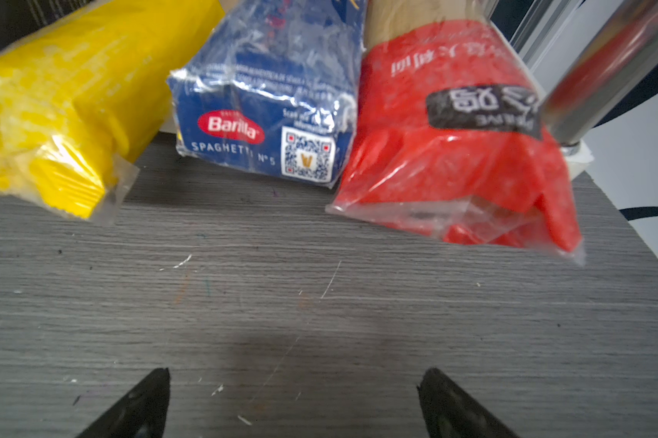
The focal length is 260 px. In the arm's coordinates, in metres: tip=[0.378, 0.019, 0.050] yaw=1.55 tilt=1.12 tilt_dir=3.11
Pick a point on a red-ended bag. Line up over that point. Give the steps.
Red-ended bag: pixel (452, 152)
Where the gripper would land: (292, 396)
Error right in the picture: about 0.045 m
Error up in the picture: about 0.046 m
Picture right, in the arm's axes = (cos(yaw), sin(yaw)) = (cos(1.55), sin(1.55)) = (0.021, 1.000)
Picture up, in the arm's axes = (-sin(yaw), cos(yaw)) = (-1.000, 0.021)
Move = error right * picture right + error up * picture up = 0.045 * (0.021, 1.000) + 0.046 * (-1.000, 0.021) = (-0.045, 0.046) m
Goal = tip + move = (0.378, 0.019) + (-0.045, 0.046) = (0.333, 0.065) m
Distance to move = sqrt((-0.045)^2 + 0.046^2) = 0.064 m
Lined up to begin with (within 0.02 m)? 0.064 >= 0.02, so no
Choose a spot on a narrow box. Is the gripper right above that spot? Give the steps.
Narrow box: pixel (264, 119)
Where the gripper would land: (292, 396)
Error right in the picture: about -0.011 m
Error up in the picture: about 0.068 m
Picture right, in the arm's axes = (cos(yaw), sin(yaw)) = (cos(1.55), sin(1.55)) = (0.021, 1.000)
Picture up, in the arm's axes = (-sin(yaw), cos(yaw)) = (-1.000, 0.021)
Move = error right * picture right + error up * picture up = -0.011 * (0.021, 1.000) + 0.068 * (-1.000, 0.021) = (-0.068, -0.010) m
Goal = tip + move = (0.378, 0.019) + (-0.068, -0.010) = (0.310, 0.009) m
Distance to move = sqrt((-0.068)^2 + (-0.010)^2) = 0.069 m
Lined up (within 0.02 m)? 0.069 >= 0.02, so no
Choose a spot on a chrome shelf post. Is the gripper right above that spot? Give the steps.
Chrome shelf post: pixel (600, 72)
Where the gripper would land: (292, 396)
Error right in the picture: about 0.132 m
Error up in the picture: about 0.102 m
Picture right, in the arm's axes = (cos(yaw), sin(yaw)) = (cos(1.55), sin(1.55)) = (0.021, 1.000)
Picture up, in the arm's axes = (-sin(yaw), cos(yaw)) = (-1.000, 0.021)
Move = error right * picture right + error up * picture up = 0.132 * (0.021, 1.000) + 0.102 * (-1.000, 0.021) = (-0.099, 0.134) m
Goal = tip + move = (0.378, 0.019) + (-0.099, 0.134) = (0.279, 0.153) m
Distance to move = sqrt((-0.099)^2 + 0.134^2) = 0.167 m
Lined up (within 0.02 m)? 0.167 >= 0.02, so no
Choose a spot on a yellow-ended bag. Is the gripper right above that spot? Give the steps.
Yellow-ended bag: pixel (56, 119)
Where the gripper would land: (292, 396)
Error right in the picture: about -0.078 m
Error up in the picture: about 0.062 m
Picture right, in the arm's axes = (cos(yaw), sin(yaw)) = (cos(1.55), sin(1.55)) = (0.021, 1.000)
Picture up, in the arm's axes = (-sin(yaw), cos(yaw)) = (-1.000, 0.021)
Move = error right * picture right + error up * picture up = -0.078 * (0.021, 1.000) + 0.062 * (-1.000, 0.021) = (-0.064, -0.077) m
Goal = tip + move = (0.378, 0.019) + (-0.064, -0.077) = (0.314, -0.058) m
Distance to move = sqrt((-0.064)^2 + (-0.077)^2) = 0.100 m
Lined up (within 0.02 m)? 0.100 >= 0.02, so no
